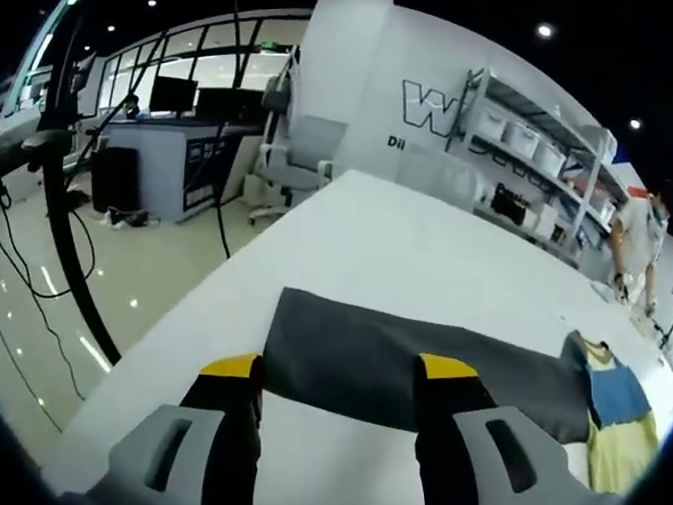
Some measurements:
**Which is more close to camera, the spot at pixel [344, 74] or the spot at pixel [435, 222]?**
spot at pixel [435, 222]

**Is distance camera to the spot at pixel [272, 186] smaller than 10 ft? (yes/no)**
yes

**Is the spot at pixel [313, 106] more remote from the camera than the spot at pixel [351, 341]? (yes/no)**
yes

**the spot at pixel [439, 139] further than 4 ft from cam
(yes/no)**
yes

**Are the camera and the spot at pixel [504, 185] separated by more than 12 ft? (yes/no)**
no

